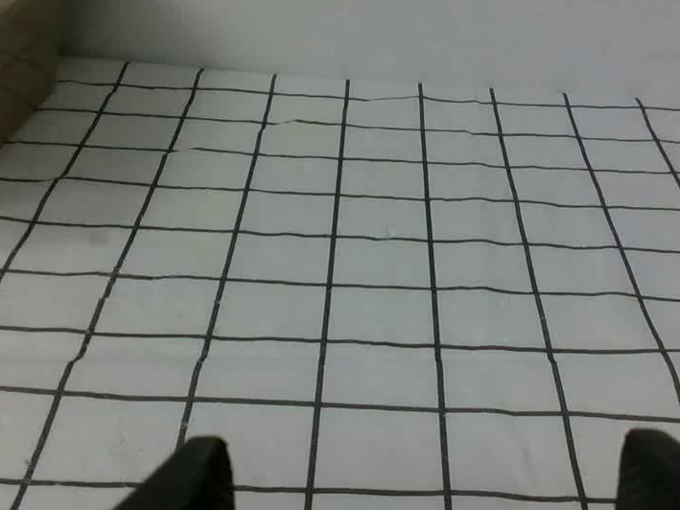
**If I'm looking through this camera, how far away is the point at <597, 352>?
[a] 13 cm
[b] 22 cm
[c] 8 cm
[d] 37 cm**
[d] 37 cm

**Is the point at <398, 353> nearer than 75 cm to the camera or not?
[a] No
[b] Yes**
[b] Yes

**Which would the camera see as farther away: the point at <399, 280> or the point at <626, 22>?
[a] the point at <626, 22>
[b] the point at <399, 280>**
[a] the point at <626, 22>

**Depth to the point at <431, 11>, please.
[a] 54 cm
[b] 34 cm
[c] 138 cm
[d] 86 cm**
[a] 54 cm

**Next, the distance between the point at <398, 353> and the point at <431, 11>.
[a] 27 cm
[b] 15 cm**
[a] 27 cm

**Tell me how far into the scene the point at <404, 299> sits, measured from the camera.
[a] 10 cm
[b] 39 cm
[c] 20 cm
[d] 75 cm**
[b] 39 cm

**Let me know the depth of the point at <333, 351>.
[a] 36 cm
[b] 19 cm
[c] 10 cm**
[a] 36 cm

